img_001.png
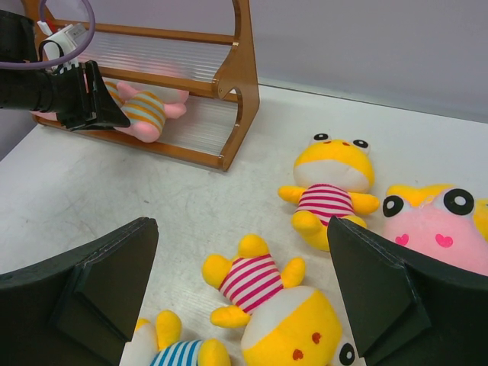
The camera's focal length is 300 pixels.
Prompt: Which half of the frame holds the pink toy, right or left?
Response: right

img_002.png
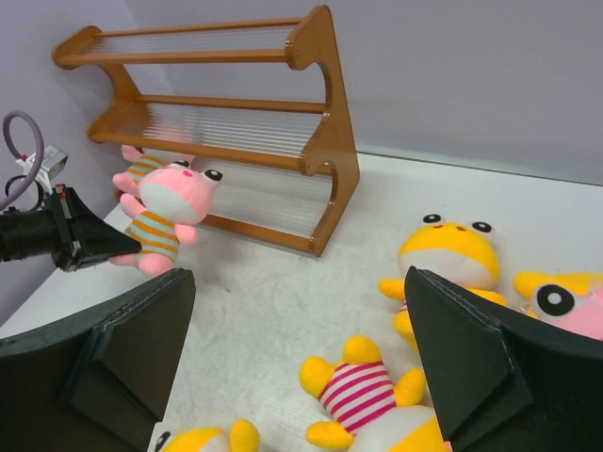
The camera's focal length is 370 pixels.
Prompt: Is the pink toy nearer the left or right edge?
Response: left

